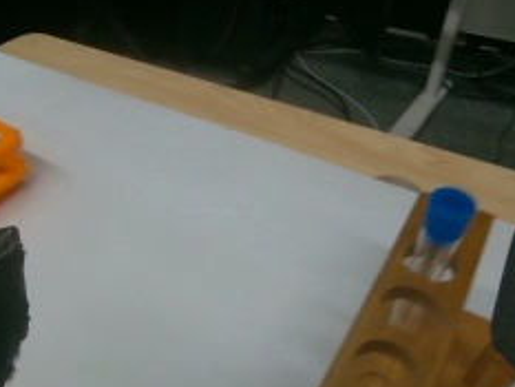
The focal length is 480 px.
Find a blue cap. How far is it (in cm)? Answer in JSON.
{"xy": [452, 204], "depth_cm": 17.4}
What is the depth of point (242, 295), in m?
0.304
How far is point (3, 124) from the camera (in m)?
0.371
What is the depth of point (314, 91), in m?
1.750
